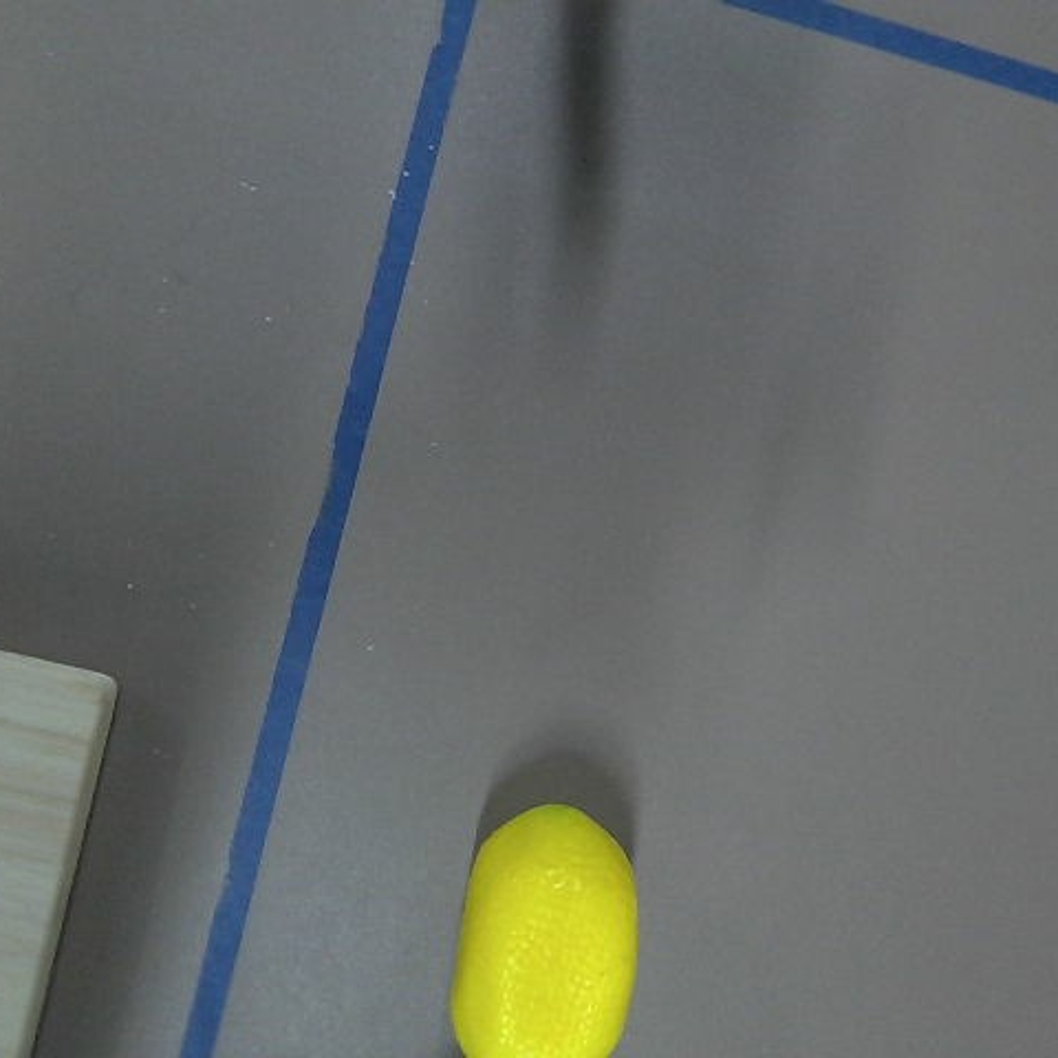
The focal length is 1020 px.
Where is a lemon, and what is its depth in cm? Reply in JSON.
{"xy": [547, 940], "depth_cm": 28.9}
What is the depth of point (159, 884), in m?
0.319
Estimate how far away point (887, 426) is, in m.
0.337
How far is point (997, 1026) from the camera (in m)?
0.340
